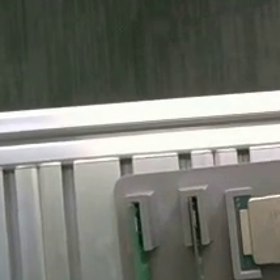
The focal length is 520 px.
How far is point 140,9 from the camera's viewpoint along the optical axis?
1.26 meters

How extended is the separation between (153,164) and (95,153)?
41 millimetres

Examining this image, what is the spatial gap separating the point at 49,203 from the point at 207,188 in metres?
0.11

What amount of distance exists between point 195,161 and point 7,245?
0.14m

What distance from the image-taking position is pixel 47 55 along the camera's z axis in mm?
1270

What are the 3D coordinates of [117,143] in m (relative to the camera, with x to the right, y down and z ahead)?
(-0.015, 0.003, 0.360)

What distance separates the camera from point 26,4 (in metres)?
1.30

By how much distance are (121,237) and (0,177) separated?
92 mm

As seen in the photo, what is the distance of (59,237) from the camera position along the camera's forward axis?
35.5cm

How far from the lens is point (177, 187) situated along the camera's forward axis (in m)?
0.34

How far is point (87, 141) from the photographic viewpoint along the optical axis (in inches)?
14.30

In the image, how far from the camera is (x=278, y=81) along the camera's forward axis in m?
1.20

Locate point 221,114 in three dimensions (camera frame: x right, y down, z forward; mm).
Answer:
(56, -17, 353)

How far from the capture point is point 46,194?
361 millimetres

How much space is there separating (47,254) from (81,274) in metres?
0.03

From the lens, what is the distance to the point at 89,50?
1261 mm

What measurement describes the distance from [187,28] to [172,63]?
0.302 feet

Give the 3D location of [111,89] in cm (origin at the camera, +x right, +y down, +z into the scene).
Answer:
(-6.1, -11.4, 124.0)
